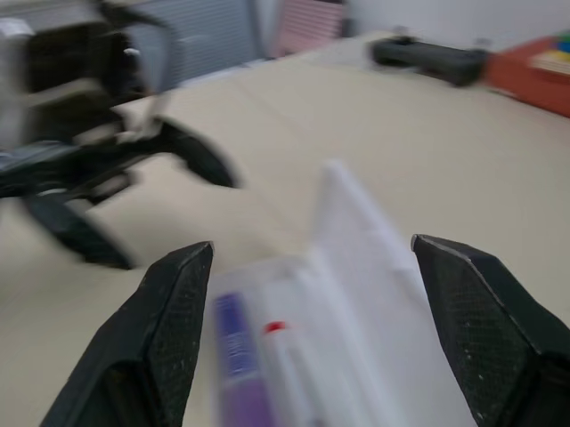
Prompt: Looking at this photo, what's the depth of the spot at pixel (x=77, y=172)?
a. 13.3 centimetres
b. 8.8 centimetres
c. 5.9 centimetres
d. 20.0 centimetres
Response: d

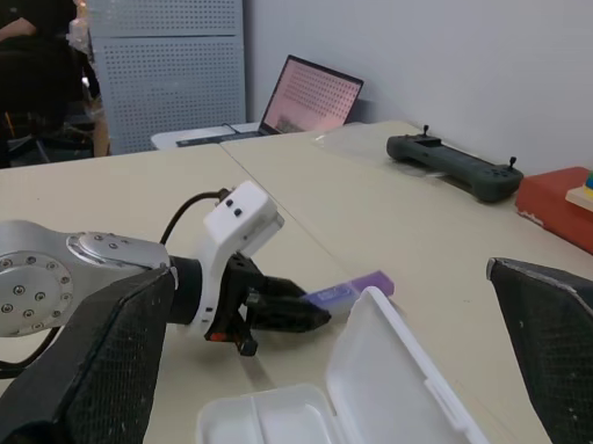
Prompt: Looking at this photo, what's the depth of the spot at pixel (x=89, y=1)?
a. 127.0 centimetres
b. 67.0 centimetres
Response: a

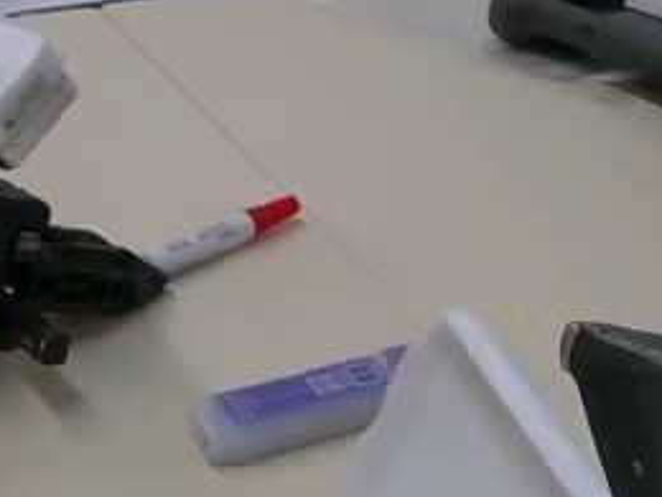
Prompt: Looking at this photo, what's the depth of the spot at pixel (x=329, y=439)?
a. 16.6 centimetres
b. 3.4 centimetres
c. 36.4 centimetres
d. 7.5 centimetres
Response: c

